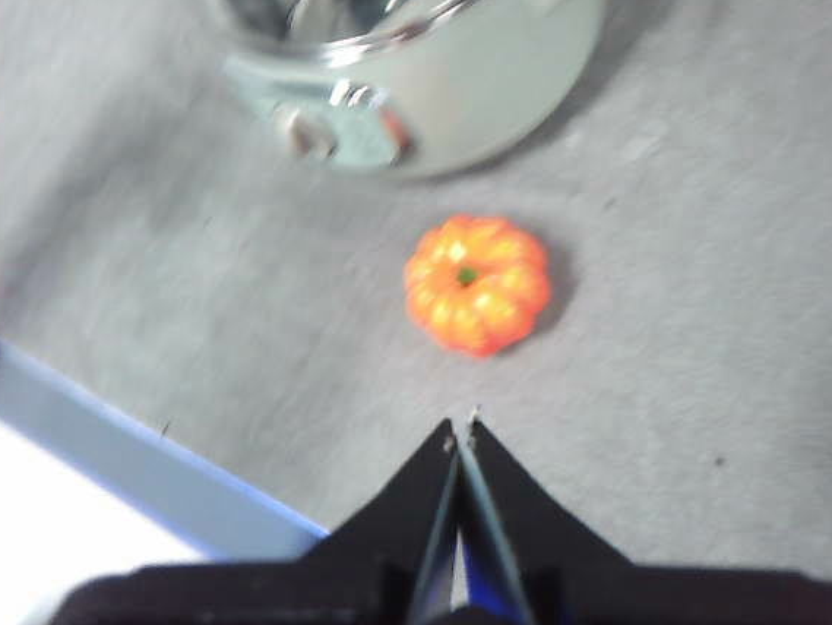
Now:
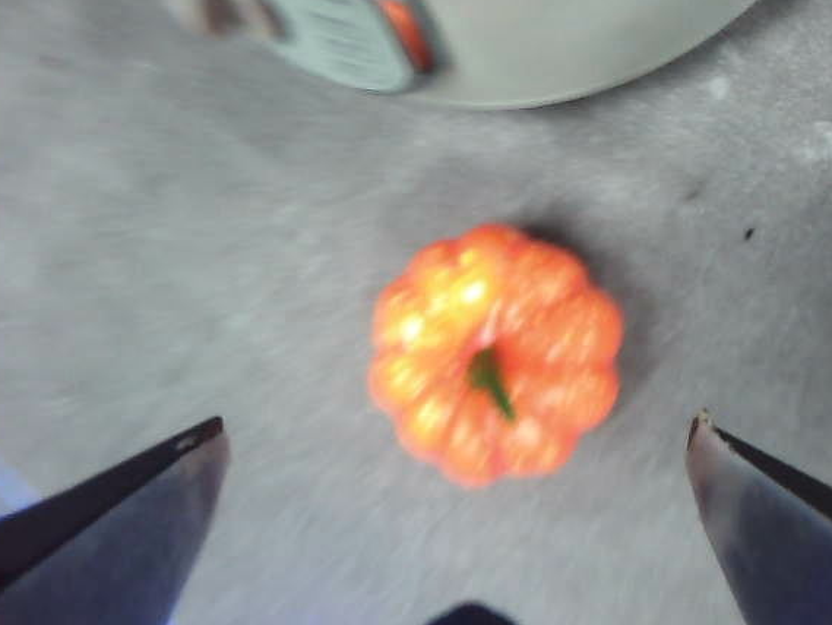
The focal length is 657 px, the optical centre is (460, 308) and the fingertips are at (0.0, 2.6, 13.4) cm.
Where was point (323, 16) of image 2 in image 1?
[352, 127]
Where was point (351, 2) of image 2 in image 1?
[364, 114]
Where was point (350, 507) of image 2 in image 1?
[414, 412]
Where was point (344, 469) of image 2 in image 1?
[407, 392]
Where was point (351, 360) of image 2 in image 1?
[401, 331]
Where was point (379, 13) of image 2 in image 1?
[377, 117]
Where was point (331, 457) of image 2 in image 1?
[398, 388]
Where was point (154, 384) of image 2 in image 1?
[287, 375]
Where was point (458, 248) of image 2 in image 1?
[441, 227]
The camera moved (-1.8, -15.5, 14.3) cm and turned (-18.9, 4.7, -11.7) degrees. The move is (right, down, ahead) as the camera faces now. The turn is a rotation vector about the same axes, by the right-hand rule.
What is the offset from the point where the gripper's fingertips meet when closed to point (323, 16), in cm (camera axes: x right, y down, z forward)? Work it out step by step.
Match in image 1: (352, 127)
Lens distortion: small
Corrected for the turn = (352, 127) rotated by (18.9, -4.7, 11.7) degrees = (343, -174)
Parallax in y = -174 - 16 = -190 px
Pixels from centre = -174 - 308 = -482 px
Depth = (focal length · move down - pixels from centre · move ahead) / parallax = (657 · (-15.5) - (-482) · 14.3) / (-190) = (-10183.5 - (-6892.6)) / (-190) = -3290.9 / (-190) = 17.3 cm
Right of the camera = (x - centre x) · depth / focal length = (323 - 460) · 17.3 / 657 = -3.6 cm
Down from the camera = (y - centre y) · depth / focal length = (16 - 308) · 17.3 / 657 = -7.7 cm
Offset = (right, down, depth) - fingertips = (-3.6, -7.7, 17.3) - (0.0, 2.6, 13.4) = (-3.6, -10.3, 3.9) cm
If I closed now, would that point be between the fingertips? no
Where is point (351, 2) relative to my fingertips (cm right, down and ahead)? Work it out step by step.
Match in image 1: (364, 114)
Lens distortion: small
Corrected for the turn = (364, 114) rotated by (18.9, -4.7, 11.7) degrees = (360, -188)
Parallax in y = -188 - 2 = -190 px
Pixels from centre = -188 - 308 = -496 px
Depth = (focal length · move down - pixels from centre · move ahead) / parallax = (657 · (-15.5) - (-496) · 14.3) / (-190) = (-10183.5 - (-7092.8)) / (-190) = -3090.7 / (-190) = 16.3 cm
Right of the camera = (x - centre x) · depth / focal length = (351 - 460) · 16.3 / 657 = -2.7 cm
Down from the camera = (y - centre y) · depth / focal length = (2 - 308) · 16.3 / 657 = -7.6 cm
Offset = (right, down, depth) - fingertips = (-2.7, -7.6, 16.3) - (0.0, 2.6, 13.4) = (-2.7, -10.2, 2.9) cm
If I closed now, would that point be between the fingertips? no
